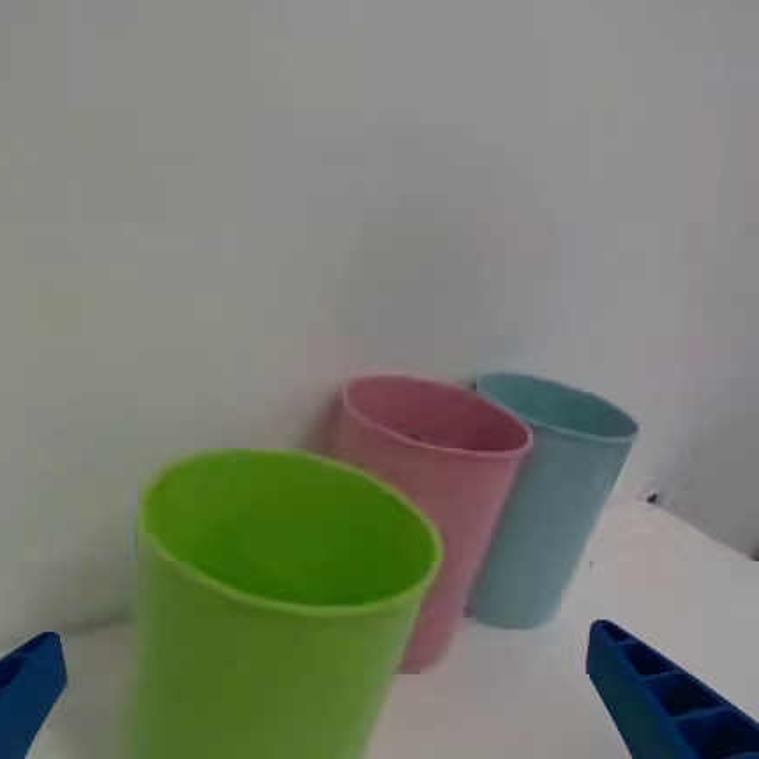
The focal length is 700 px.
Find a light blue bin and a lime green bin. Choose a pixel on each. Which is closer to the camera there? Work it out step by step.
Light blue bin: pixel (549, 495), depth ≈ 63.9 cm
Lime green bin: pixel (276, 678), depth ≈ 32.5 cm
Comparison: 32.5 < 63.9
Answer: lime green bin
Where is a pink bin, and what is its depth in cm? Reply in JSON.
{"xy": [442, 502], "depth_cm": 53.9}
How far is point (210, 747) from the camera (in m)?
0.35
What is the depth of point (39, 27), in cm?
38.6
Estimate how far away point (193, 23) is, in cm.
42.9
